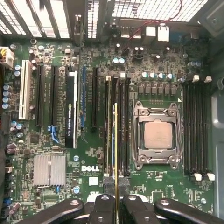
range to the CPU socket near [157, 135]: 280 mm
point [165, 84] observed depth: 296 mm
viewer distance to point [50, 22]: 238 mm
point [77, 26] z-depth: 222 mm
camera-to-point [176, 24] distance: 274 mm
